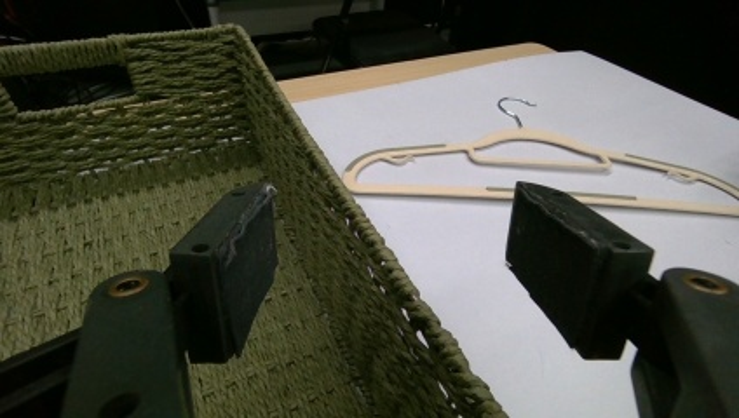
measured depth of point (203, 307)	2.9 in
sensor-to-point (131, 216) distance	12.0 in
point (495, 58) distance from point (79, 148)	23.8 in
